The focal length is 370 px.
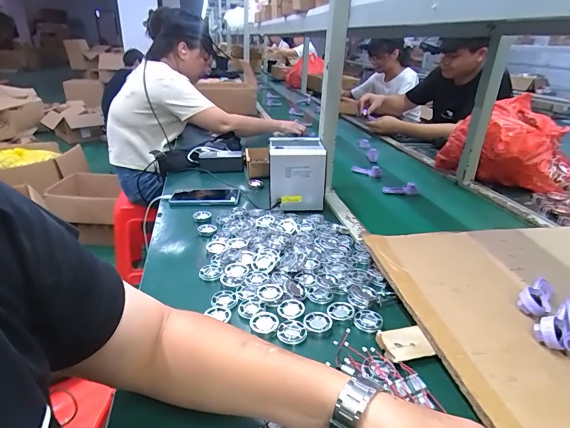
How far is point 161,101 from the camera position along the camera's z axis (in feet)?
4.369

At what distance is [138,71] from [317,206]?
39.01 inches

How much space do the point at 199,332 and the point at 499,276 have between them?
0.475 m

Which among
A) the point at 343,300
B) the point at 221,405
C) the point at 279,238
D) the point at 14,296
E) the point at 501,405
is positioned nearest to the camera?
the point at 14,296

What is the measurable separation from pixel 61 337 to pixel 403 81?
220.7cm

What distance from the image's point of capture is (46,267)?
0.882 feet

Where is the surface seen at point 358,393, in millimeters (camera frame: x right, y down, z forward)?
(57, 138, 283)

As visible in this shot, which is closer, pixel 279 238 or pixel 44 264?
pixel 44 264

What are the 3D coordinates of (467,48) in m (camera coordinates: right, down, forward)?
(0.752, -0.680, 1.509)

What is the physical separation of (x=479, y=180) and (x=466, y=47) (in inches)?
27.44

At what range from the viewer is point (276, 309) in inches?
21.19

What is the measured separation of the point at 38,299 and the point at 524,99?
1378 mm

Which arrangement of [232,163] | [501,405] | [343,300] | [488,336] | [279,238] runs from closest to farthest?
[501,405] → [488,336] → [343,300] → [279,238] → [232,163]

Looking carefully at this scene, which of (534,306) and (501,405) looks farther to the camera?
(534,306)

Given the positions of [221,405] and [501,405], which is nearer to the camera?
[221,405]

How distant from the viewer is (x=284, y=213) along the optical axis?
0.819 meters

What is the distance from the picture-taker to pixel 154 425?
1.270 feet

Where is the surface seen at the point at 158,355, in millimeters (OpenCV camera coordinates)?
(-127, 142, 367)

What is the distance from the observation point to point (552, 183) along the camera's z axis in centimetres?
108.1

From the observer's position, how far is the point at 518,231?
2.357 feet

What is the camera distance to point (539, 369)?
433 mm

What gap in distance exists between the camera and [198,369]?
0.354 meters

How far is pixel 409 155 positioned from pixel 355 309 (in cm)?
98.8
